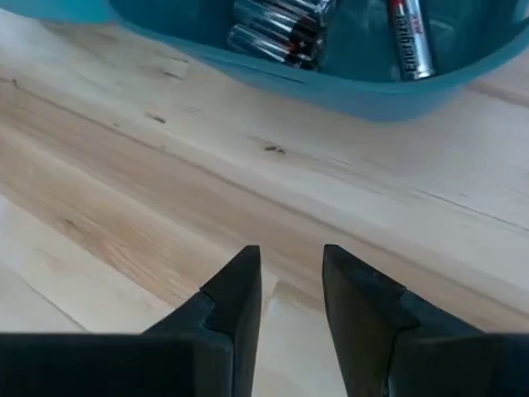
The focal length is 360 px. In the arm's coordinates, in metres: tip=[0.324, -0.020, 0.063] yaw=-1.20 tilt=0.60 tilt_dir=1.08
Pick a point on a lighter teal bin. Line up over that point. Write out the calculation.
Lighter teal bin: pixel (484, 31)
Where the gripper would land: (334, 251)
Offset right in the picture ≈ 0.064 m
Offset up in the picture ≈ 0.088 m
Picture right, in the arm's axes = (cos(yaw), sin(yaw)) = (cos(-1.20), sin(-1.20)) = (0.362, -0.932)
Picture up, in the arm's axes = (-sin(yaw), cos(yaw)) = (0.932, 0.362)
Move = offset right × picture right + offset up × picture up = 0.064 × (0.362, -0.932) + 0.088 × (0.932, 0.362) = (0.105, -0.028) m
Goal = tip + move = (0.324, -0.020) + (0.105, -0.028) = (0.429, -0.048) m
Length of the move = √(0.105² + (-0.028)²) = 0.109 m
Lined up to begin with (within 0.02 m)? 0.109 ≥ 0.02, so no
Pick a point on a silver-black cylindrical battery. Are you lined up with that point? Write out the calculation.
Silver-black cylindrical battery: pixel (285, 27)
Where the gripper would land: (334, 251)
Offset right in the picture ≈ -0.017 m
Offset up in the picture ≈ 0.105 m
Picture right, in the arm's axes = (cos(yaw), sin(yaw)) = (cos(-1.20), sin(-1.20)) = (0.362, -0.932)
Picture up, in the arm's axes = (-sin(yaw), cos(yaw)) = (0.932, 0.362)
Move = offset right × picture right + offset up × picture up = -0.017 × (0.362, -0.932) + 0.105 × (0.932, 0.362) = (0.092, 0.054) m
Goal = tip + move = (0.324, -0.020) + (0.092, 0.054) = (0.416, 0.034) m
Length of the move = √(0.092² + 0.054²) = 0.107 m
Lined up (within 0.02 m)? 0.107 ≥ 0.02, so no
